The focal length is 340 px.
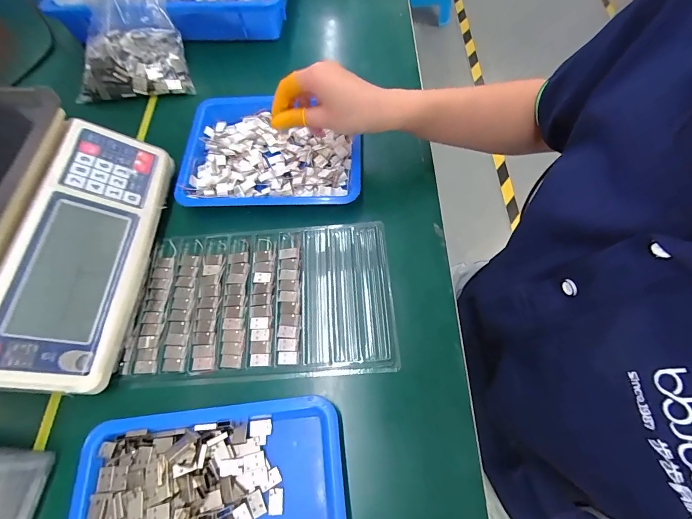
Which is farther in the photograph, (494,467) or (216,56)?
(216,56)

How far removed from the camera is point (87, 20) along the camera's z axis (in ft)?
1.722

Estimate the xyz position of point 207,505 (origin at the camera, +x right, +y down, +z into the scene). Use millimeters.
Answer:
(-112, 199, 277)

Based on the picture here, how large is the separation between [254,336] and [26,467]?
0.211 m

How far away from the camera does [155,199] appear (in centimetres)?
38.9

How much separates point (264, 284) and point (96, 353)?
0.161 meters

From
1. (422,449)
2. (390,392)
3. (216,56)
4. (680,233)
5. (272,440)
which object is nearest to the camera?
(680,233)

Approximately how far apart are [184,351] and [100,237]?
14.5 cm

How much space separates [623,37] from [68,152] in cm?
49.1

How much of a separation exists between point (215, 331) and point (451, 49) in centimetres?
185.4

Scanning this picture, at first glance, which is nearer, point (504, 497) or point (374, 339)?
point (374, 339)

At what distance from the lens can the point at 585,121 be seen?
253 millimetres

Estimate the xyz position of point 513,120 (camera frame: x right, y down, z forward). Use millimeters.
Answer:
(184, -152, 374)

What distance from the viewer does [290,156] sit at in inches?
17.25

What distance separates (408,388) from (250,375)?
0.167 metres

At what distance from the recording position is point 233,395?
334mm

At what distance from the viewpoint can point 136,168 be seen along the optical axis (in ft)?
1.286

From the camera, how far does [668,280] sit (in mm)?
160

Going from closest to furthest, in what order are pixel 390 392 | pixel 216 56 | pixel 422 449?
1. pixel 422 449
2. pixel 390 392
3. pixel 216 56

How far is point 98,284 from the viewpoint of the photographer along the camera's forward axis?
0.334m

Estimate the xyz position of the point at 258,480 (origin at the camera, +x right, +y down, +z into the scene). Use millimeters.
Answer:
(-73, 184, 285)

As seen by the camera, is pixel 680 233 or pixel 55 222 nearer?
pixel 680 233

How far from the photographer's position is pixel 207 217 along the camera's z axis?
0.397m
